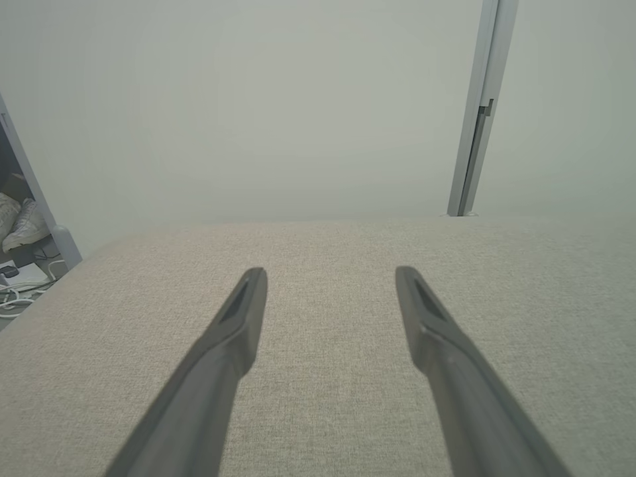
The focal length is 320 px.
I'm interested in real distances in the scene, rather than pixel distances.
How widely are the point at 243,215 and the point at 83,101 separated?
15.52 inches

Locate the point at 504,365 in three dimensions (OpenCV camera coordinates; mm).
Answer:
(145, 99, 236)

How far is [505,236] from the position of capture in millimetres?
418

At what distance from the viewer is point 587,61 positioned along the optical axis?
0.64m

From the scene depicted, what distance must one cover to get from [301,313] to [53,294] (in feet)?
0.97

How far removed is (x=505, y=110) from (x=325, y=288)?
63.6 cm

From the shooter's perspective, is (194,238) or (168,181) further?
(168,181)

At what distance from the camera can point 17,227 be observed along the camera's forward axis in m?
1.22

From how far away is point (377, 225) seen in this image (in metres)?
0.47

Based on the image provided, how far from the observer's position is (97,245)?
2.791ft

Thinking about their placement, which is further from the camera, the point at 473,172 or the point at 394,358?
the point at 473,172

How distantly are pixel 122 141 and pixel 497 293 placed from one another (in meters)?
0.78

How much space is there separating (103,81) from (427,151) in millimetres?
691

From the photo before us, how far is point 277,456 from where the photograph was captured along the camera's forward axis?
194mm

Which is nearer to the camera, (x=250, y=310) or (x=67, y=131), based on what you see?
(x=250, y=310)

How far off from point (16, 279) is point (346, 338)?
51.13 inches

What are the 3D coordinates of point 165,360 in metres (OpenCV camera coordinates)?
(-0.122, 0.099, 0.263)

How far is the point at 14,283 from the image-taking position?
105.5 centimetres

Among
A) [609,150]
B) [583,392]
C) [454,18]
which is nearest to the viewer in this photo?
[583,392]

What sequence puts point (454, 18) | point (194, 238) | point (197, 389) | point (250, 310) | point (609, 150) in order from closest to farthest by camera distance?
point (197, 389) → point (250, 310) → point (194, 238) → point (454, 18) → point (609, 150)

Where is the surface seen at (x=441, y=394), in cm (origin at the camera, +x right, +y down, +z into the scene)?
(2.8, 3.5, 6.9)

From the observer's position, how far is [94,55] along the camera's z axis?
0.65m

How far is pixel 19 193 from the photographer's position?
1308 mm
